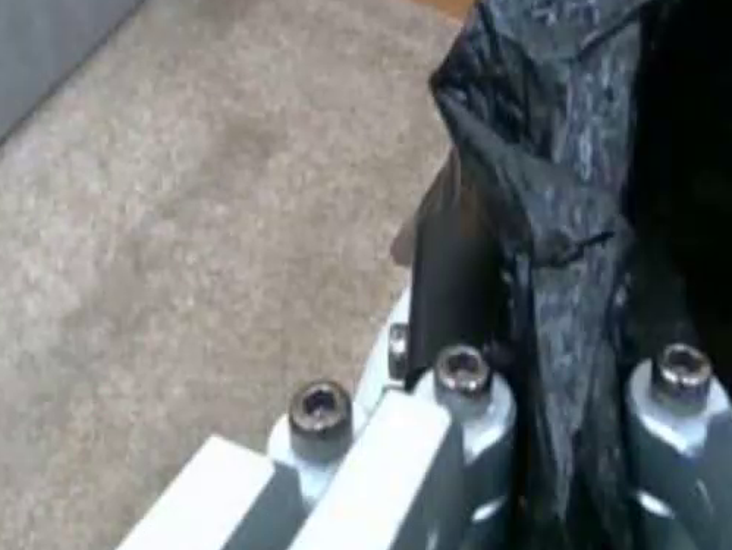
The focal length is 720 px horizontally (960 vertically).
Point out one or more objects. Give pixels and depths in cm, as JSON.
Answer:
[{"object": "bag", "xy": [556, 263], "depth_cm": 9.9}]

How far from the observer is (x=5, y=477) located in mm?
440

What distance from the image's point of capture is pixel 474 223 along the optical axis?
0.119 metres

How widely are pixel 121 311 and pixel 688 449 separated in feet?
1.513

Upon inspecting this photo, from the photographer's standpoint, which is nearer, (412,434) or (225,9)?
(412,434)

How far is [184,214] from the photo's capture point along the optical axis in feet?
1.804

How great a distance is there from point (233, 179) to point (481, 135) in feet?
1.562

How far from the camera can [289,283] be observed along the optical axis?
1.717 ft

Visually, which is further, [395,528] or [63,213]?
[63,213]

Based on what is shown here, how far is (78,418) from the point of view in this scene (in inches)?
18.15

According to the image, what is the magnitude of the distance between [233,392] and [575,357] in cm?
39.7

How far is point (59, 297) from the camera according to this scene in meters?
0.505

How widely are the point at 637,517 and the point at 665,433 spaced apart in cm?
1.1

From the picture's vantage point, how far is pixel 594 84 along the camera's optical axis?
107mm

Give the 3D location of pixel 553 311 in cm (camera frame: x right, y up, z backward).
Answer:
(2.6, -0.4, -9.8)

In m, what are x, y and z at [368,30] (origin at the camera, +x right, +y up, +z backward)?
(0.005, 0.178, -0.686)

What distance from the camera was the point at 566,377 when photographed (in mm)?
95

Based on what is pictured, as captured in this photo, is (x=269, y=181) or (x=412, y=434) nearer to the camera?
(x=412, y=434)
